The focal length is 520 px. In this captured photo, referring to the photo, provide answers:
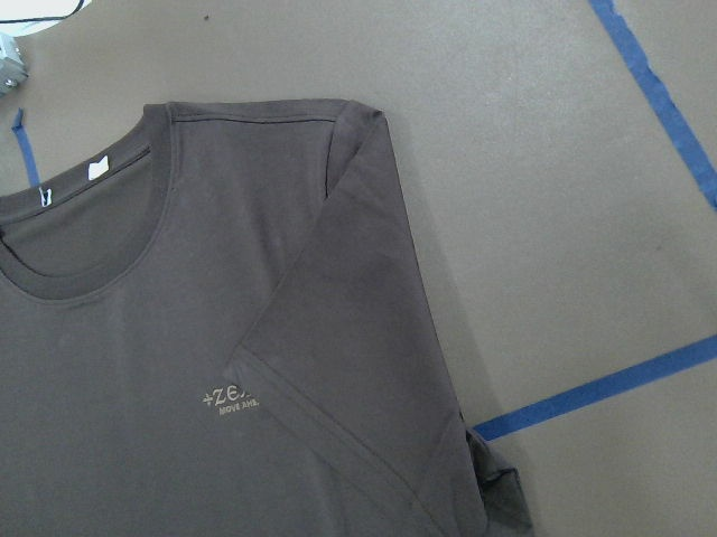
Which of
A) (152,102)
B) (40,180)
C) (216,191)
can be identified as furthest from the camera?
(40,180)

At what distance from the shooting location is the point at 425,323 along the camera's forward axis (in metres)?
0.291

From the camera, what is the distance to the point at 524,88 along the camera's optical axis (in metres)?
0.287

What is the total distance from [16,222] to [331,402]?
0.300m

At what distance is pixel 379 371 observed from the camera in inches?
11.63

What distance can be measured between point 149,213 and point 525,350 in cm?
26.7

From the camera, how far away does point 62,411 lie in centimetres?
37.3

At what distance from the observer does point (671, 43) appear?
0.264 meters

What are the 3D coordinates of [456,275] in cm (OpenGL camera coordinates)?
(5.4, -0.5, -29.0)

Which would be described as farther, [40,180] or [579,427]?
[40,180]

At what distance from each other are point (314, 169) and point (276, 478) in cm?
19.0

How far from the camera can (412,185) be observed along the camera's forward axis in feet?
0.999

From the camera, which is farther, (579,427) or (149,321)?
(149,321)

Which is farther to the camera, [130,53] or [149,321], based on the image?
[130,53]

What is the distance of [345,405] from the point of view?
299 millimetres

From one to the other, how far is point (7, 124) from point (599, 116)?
1.457 ft

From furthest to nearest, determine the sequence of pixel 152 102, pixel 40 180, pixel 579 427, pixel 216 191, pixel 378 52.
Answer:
pixel 40 180
pixel 152 102
pixel 216 191
pixel 378 52
pixel 579 427

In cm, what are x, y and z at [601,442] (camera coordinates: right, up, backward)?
(12.0, -8.7, -25.7)

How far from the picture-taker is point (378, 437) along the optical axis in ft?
0.952

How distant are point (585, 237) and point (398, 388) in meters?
0.129

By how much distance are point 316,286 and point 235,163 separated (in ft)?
0.339

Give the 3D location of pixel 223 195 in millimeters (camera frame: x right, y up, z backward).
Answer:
(-91, 48, -346)

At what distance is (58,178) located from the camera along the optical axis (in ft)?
1.307
